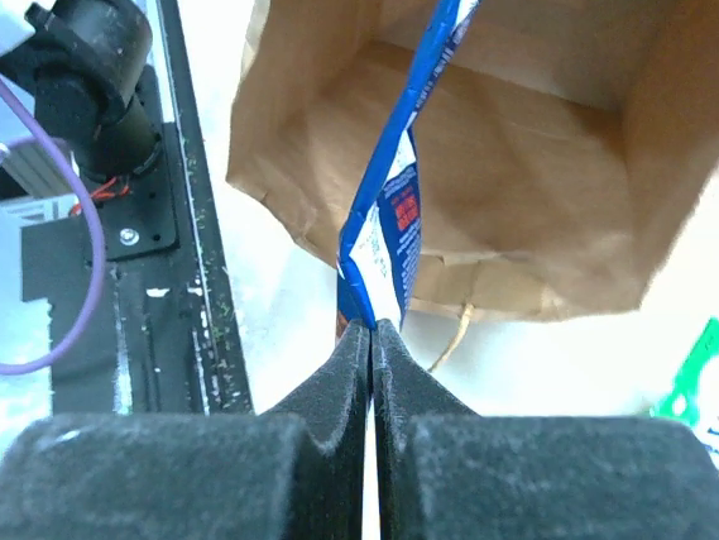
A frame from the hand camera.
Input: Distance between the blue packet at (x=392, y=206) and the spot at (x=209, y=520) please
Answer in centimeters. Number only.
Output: 12.2
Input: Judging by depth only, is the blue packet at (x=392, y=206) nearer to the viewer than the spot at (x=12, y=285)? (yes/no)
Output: yes
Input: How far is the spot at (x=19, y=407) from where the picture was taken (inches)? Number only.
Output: 13.3
